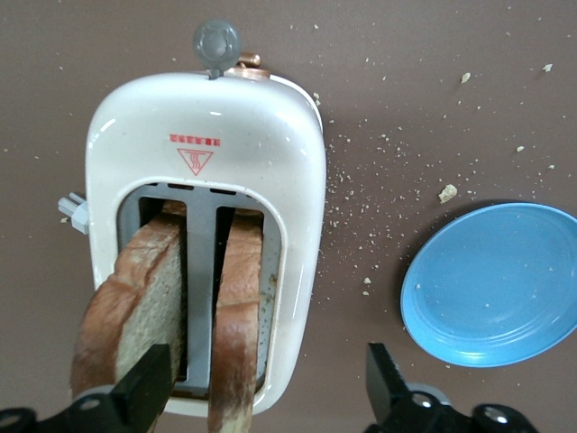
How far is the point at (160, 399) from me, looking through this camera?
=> 5.6 inches
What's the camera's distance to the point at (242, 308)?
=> 5.9 inches
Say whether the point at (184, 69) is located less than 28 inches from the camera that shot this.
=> Yes
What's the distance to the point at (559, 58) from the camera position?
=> 11.7 inches
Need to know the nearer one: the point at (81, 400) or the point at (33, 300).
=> The point at (81, 400)
